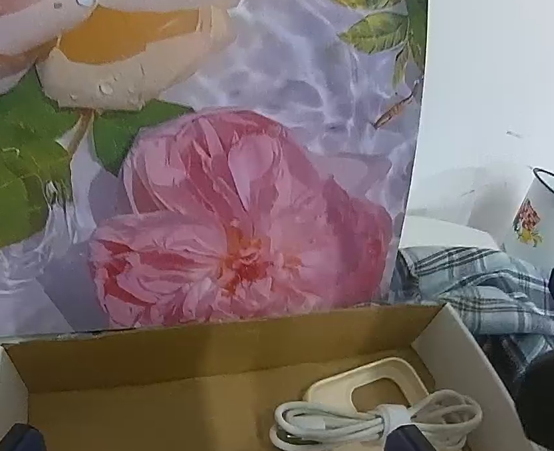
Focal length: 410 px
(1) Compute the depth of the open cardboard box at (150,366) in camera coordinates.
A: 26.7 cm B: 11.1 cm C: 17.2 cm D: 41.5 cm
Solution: C
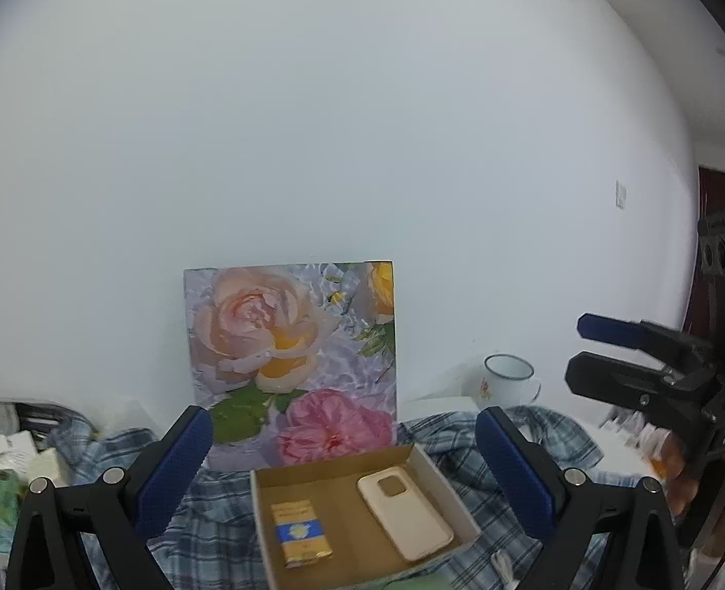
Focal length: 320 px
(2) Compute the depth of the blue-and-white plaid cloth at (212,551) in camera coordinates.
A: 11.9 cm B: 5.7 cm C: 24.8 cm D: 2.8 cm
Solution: C
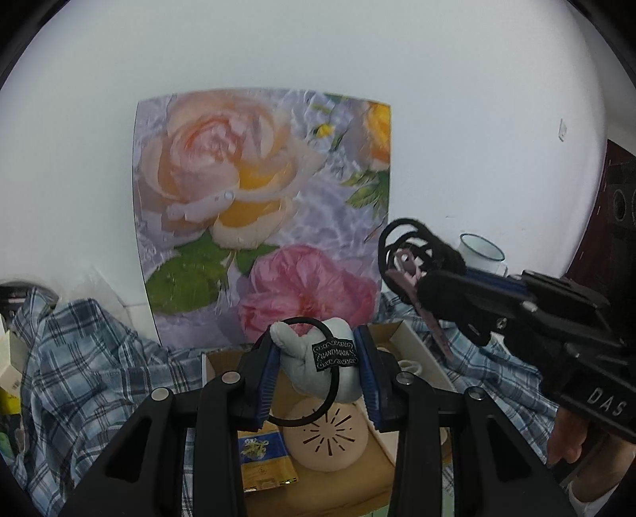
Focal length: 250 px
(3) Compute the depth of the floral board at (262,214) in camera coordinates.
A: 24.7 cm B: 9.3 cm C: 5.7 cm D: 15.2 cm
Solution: A
